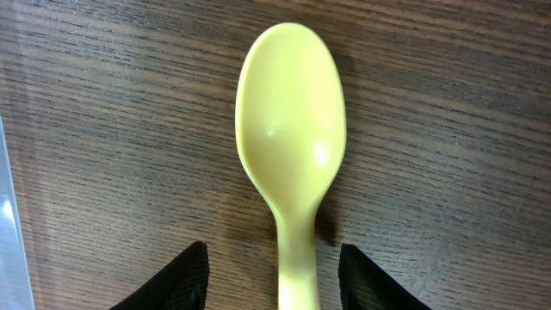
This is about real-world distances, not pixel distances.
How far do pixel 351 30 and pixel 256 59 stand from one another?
0.03 metres

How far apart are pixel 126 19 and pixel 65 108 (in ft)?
0.12

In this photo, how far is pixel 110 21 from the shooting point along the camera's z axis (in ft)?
0.28

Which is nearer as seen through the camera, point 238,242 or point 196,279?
point 196,279

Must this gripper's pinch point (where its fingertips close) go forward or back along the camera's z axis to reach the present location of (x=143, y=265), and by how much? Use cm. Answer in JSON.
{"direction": "forward", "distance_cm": 1.8}

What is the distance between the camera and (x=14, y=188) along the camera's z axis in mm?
105

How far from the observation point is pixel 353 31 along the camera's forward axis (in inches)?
3.24

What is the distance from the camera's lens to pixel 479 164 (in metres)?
0.09

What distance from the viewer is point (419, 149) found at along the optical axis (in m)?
0.09

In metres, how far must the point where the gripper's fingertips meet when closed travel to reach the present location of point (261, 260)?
0.01

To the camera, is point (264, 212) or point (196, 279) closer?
point (196, 279)

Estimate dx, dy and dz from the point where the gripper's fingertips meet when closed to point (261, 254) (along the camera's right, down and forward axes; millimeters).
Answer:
(-4, 4, 12)

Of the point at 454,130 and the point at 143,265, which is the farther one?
the point at 143,265

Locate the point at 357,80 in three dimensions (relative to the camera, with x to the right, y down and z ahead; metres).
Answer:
(0.026, -0.023, 0.086)

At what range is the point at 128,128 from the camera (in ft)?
0.31

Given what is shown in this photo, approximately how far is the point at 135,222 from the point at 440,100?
0.12m

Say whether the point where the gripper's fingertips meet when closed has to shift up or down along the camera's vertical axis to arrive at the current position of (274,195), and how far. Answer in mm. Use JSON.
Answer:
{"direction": "up", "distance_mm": 22}

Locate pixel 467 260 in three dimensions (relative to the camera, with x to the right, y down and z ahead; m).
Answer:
(0.072, 0.039, 0.102)

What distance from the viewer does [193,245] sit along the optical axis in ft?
0.28

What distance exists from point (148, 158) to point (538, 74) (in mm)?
126

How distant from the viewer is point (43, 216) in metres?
0.11

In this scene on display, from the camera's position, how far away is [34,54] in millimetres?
90

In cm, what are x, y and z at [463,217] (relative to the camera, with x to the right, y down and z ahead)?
(6.7, 2.2, 9.7)

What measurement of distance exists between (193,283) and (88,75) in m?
0.07

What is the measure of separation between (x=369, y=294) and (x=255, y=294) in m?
0.06
